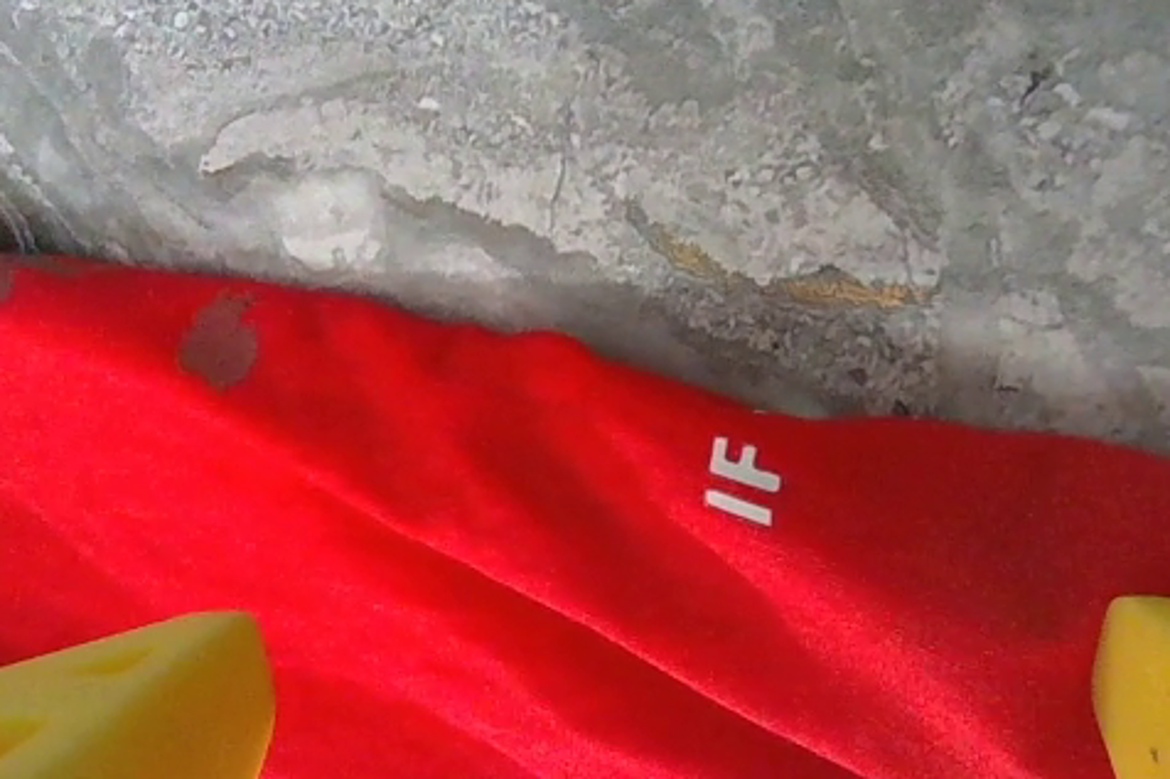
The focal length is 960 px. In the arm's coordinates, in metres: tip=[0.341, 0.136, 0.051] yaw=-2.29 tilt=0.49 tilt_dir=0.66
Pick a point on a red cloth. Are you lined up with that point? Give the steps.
Red cloth: pixel (556, 667)
Going straight down, the gripper lands at: (757, 549)
Gap right in the picture: about -0.032 m
Gap up in the picture: about -0.032 m
Picture right, in the arm's axes = (cos(yaw), sin(yaw)) = (cos(-2.29), sin(-2.29)) = (-0.659, -0.752)
Picture up, in the arm's axes = (-sin(yaw), cos(yaw)) = (0.752, -0.659)
Move = gap right * picture right + gap up * picture up = -0.032 * (-0.659, -0.752) + (-0.032) * (0.752, -0.659) = (-0.003, 0.045) m
New position = tip + move = (0.341, 0.136) + (-0.003, 0.045) = (0.338, 0.181) m
Length of the move = sqrt((-0.003)^2 + 0.045^2) = 0.045 m
Lined up (within 0.02 m)? 0.045 >= 0.02, so no
